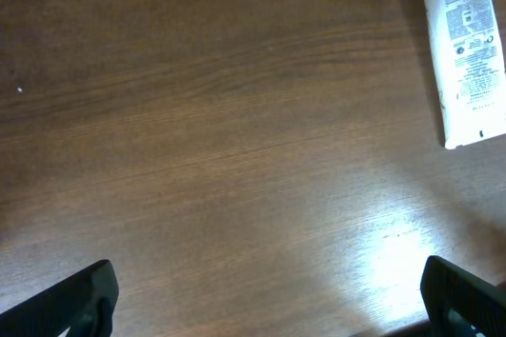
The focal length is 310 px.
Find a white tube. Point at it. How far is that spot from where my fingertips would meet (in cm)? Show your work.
Where the fingertips would meet: pixel (268, 276), depth ≈ 9.5 cm
White tube: pixel (464, 32), depth ≈ 32.4 cm
Forward = object depth − fingertip depth = 32.4 − 9.5 = 22.9 cm
Right of the fingertips ≈ 20.5 cm
Down from the fingertips ≈ -17.5 cm
Distance = √(forward² + right² + down²) = √(22.9² + 20.5² + (-17.5)²) = 35.4 cm
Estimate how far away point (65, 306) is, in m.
0.07
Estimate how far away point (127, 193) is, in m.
0.29
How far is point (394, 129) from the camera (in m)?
0.34
